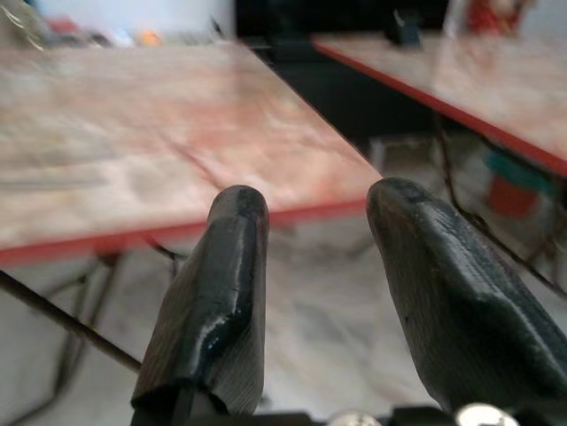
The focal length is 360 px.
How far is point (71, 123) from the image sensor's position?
39.7 cm

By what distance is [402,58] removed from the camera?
822mm

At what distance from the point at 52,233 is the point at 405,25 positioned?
39.18 inches

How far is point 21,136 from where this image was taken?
36.6 centimetres

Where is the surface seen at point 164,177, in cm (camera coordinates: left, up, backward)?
(10.0, 2.8, -29.9)

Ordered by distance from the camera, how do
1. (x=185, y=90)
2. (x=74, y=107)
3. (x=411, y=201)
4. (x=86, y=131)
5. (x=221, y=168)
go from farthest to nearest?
1. (x=185, y=90)
2. (x=74, y=107)
3. (x=86, y=131)
4. (x=221, y=168)
5. (x=411, y=201)

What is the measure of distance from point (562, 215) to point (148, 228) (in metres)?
0.935

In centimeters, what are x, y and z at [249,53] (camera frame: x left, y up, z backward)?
(7.5, 34.4, -78.1)

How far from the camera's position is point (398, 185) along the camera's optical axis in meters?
0.090

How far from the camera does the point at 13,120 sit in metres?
0.404

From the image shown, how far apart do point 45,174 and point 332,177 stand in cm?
24.2

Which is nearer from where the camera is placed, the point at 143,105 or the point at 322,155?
the point at 322,155

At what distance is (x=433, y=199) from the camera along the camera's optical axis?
7.9 cm

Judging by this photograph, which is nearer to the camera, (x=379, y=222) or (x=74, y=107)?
(x=379, y=222)

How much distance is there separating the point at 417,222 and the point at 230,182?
0.774 ft

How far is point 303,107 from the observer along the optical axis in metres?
0.460

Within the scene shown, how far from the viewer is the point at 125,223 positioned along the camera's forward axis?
25.0 cm

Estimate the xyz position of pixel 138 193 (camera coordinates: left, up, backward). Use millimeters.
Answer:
(113, 14, -277)

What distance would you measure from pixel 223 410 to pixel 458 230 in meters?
0.060

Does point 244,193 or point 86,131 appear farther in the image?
point 86,131

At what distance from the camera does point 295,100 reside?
48.4cm

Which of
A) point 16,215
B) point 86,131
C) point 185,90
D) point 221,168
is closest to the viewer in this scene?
point 16,215

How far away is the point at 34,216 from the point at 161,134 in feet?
0.523
